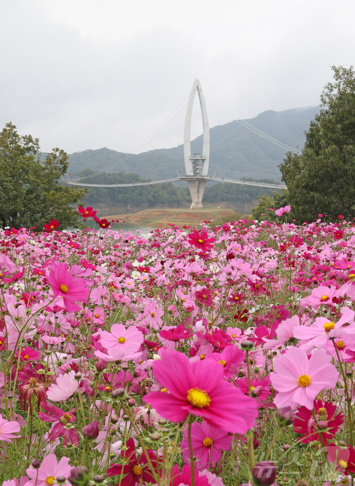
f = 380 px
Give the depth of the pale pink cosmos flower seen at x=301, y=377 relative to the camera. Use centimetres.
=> 39.4
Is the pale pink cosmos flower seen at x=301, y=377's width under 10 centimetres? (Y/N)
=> Y
